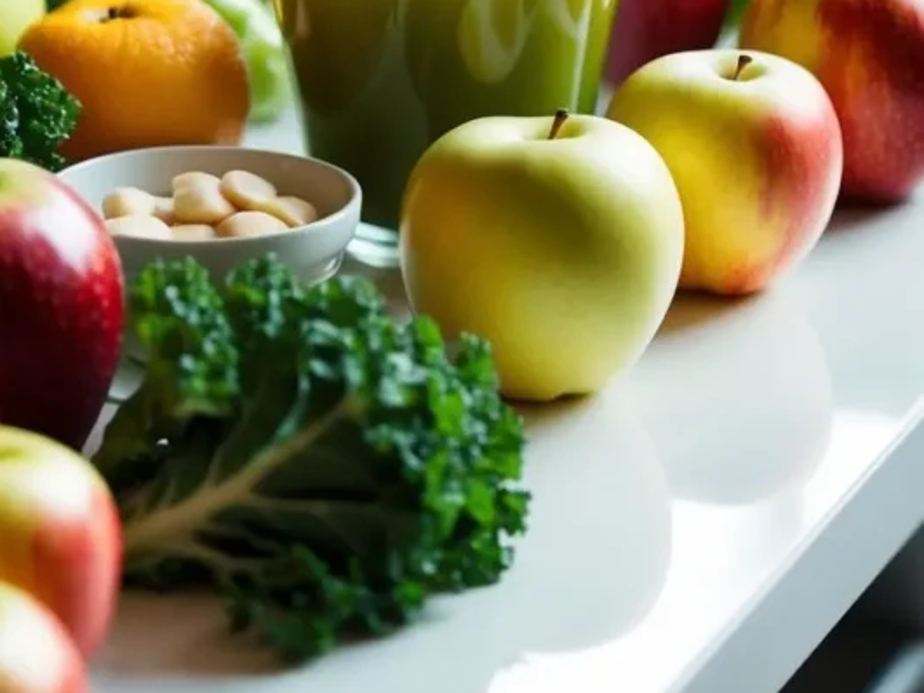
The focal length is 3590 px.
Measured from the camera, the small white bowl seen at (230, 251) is 92.5 centimetres away.
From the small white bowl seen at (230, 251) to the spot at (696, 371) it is 13.4 centimetres.
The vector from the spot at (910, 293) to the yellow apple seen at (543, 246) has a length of 14.9 centimetres.
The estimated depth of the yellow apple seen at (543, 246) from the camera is 91.2 centimetres.
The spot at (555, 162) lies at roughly 91.7 centimetres from the camera.
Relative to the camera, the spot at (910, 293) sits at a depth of 101.0 centimetres.
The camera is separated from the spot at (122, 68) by 103.3 centimetres.
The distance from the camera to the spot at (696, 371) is 96.1 centimetres.
